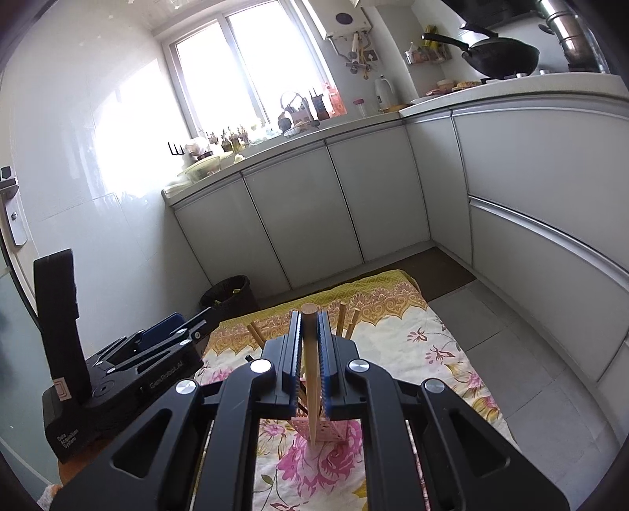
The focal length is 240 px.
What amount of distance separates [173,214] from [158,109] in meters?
0.762

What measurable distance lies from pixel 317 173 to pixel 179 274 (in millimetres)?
777

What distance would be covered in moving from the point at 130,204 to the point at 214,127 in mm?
1055

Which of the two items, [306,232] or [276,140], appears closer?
[306,232]

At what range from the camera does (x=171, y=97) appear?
127.0cm

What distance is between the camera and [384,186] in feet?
3.600

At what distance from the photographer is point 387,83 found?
1.212m

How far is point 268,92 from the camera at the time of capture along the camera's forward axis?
4.666 feet

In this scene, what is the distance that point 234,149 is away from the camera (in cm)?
149.0

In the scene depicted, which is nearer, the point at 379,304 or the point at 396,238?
the point at 379,304

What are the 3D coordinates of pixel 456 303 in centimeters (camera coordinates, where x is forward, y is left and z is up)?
(87.0, -61.0, -18.0)

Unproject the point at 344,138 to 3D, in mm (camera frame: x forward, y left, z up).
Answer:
(997, -155, 552)

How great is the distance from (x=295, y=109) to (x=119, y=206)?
125.7 centimetres

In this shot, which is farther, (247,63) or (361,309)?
(247,63)

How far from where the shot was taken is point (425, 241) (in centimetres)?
124.4

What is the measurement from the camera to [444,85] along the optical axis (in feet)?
3.300

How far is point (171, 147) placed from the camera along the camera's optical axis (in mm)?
1183

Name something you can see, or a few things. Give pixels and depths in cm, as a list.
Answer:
- holder (330, 430): 29.3 cm
